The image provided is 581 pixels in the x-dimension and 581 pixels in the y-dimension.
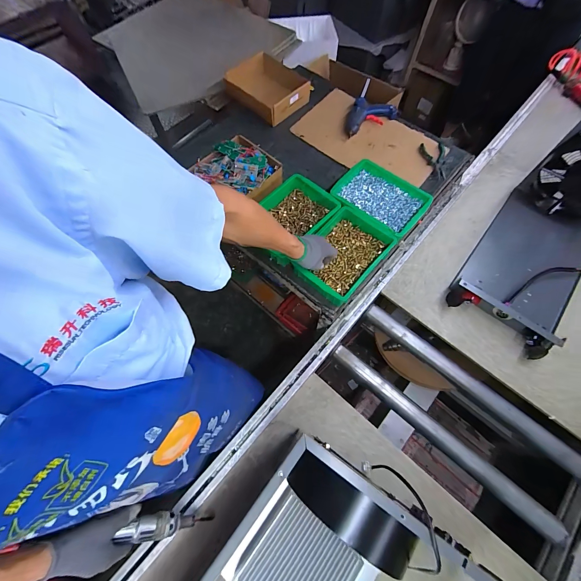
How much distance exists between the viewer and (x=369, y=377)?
710mm

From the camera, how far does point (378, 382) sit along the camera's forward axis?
702 mm

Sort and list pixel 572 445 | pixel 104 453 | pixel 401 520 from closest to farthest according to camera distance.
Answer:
pixel 104 453
pixel 401 520
pixel 572 445

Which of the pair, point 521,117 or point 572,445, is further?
point 521,117

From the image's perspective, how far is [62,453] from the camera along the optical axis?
221 mm

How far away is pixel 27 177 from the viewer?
15.0 centimetres

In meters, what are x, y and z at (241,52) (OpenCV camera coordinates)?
(-0.219, -1.061, 1.285)

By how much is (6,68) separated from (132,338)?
0.18 m

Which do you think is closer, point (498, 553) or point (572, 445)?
point (498, 553)

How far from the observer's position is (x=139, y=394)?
0.26 meters

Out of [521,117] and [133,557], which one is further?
[521,117]

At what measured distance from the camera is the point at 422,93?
1.92m

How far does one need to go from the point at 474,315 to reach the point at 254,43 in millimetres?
1428

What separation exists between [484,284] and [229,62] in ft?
4.45

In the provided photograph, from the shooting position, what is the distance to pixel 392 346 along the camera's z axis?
0.93m

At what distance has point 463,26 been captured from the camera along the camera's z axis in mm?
1528

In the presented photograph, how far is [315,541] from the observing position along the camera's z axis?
1.576 ft

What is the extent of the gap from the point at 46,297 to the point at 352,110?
1.11 m

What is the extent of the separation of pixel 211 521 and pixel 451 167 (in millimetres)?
1145

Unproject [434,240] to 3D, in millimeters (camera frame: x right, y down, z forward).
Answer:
(426, -149, 852)

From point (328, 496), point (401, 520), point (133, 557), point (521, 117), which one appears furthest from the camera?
point (521, 117)

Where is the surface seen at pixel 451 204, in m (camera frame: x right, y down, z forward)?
(0.504, -0.270, 0.901)

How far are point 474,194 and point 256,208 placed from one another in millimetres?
814
